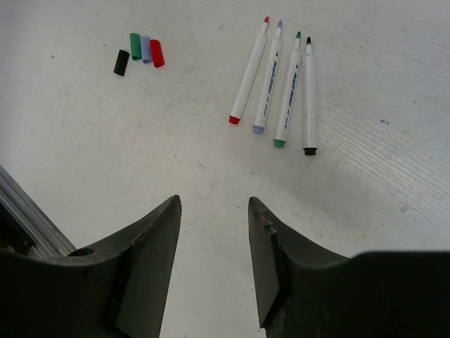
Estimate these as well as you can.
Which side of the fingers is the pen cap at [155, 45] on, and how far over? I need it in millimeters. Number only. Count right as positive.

-79

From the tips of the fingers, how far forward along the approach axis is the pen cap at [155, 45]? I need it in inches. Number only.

9.6

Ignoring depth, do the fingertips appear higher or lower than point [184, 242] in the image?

higher

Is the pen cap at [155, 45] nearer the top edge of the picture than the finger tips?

yes

